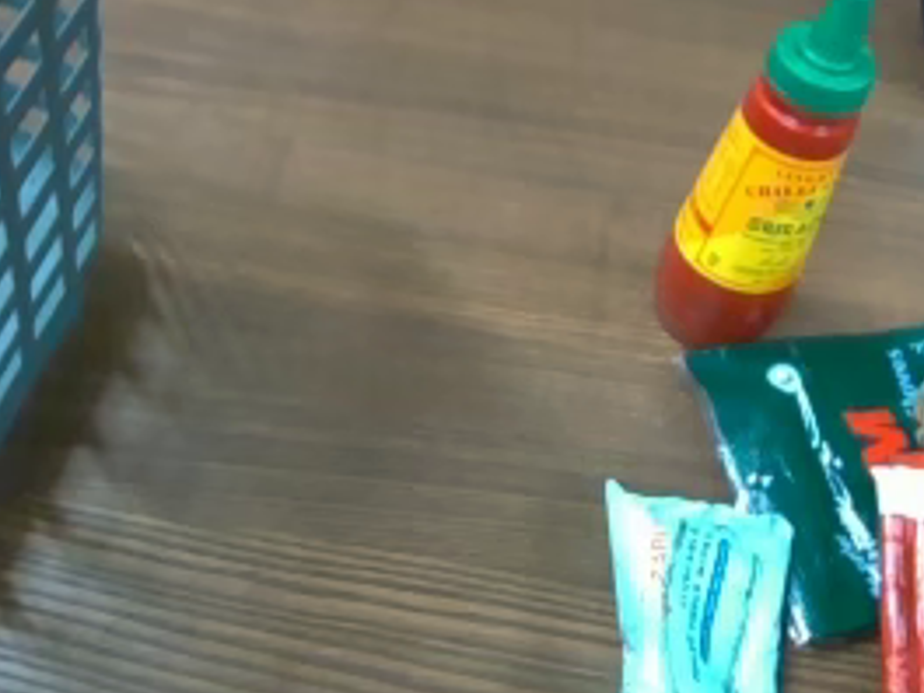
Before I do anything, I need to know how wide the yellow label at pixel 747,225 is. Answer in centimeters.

Around 5.4 cm.

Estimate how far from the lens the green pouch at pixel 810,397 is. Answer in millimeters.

Around 505 mm.

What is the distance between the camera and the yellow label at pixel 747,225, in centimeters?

Around 46.8 cm.

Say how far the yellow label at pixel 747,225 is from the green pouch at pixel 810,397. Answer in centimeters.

Around 8.7 cm.

